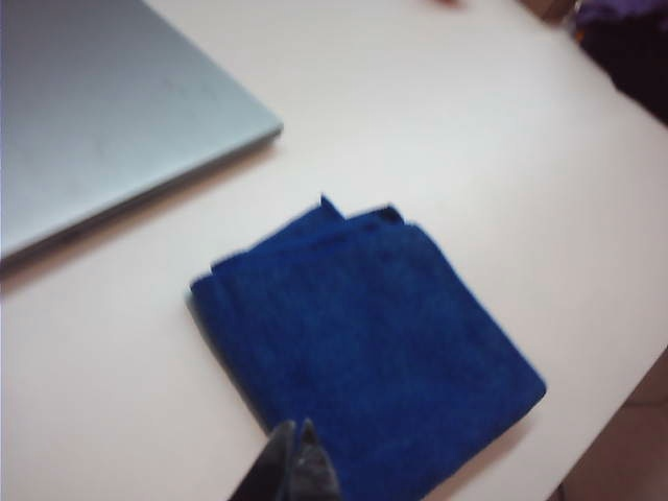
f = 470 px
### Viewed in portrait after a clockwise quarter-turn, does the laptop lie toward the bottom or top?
top

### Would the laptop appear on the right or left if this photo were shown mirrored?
right

